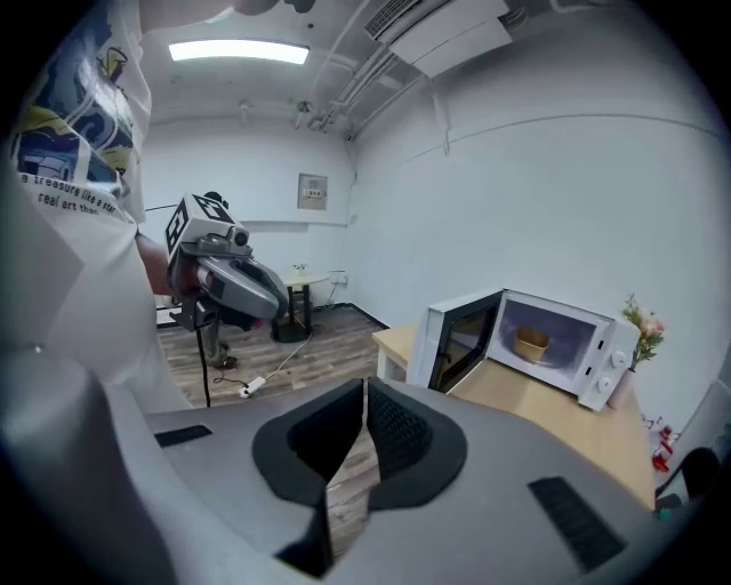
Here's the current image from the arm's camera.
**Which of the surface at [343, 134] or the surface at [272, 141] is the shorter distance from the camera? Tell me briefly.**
Going with the surface at [272, 141].

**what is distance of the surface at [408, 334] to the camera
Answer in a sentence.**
I'd say 0.70m.

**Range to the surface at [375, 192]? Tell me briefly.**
Close to 2.16m.

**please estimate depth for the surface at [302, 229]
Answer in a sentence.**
The camera is 2.44m from the surface at [302, 229].

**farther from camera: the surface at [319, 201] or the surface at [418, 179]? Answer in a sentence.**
The surface at [319, 201] is the more distant one.

